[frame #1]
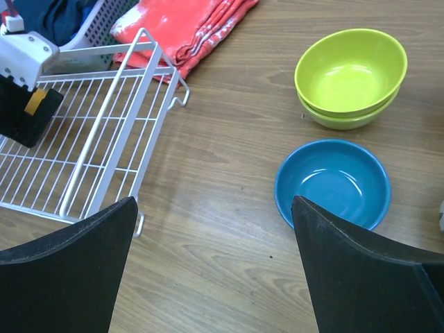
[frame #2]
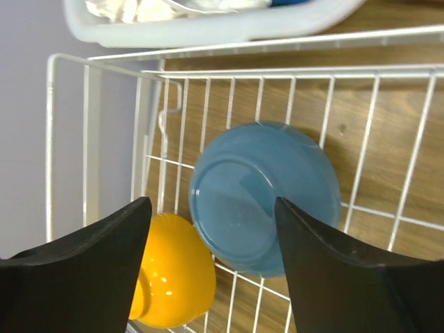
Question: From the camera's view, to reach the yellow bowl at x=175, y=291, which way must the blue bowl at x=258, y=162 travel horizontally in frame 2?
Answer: Left.

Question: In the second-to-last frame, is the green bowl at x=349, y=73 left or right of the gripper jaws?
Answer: Right.

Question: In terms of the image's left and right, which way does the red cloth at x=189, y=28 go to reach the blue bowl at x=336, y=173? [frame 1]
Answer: Right.

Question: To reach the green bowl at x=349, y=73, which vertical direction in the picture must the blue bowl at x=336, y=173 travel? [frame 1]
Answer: Up.

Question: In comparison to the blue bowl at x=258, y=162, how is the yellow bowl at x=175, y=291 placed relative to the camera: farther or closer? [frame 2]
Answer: Farther.

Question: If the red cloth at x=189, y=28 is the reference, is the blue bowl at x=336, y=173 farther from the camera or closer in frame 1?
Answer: Closer.

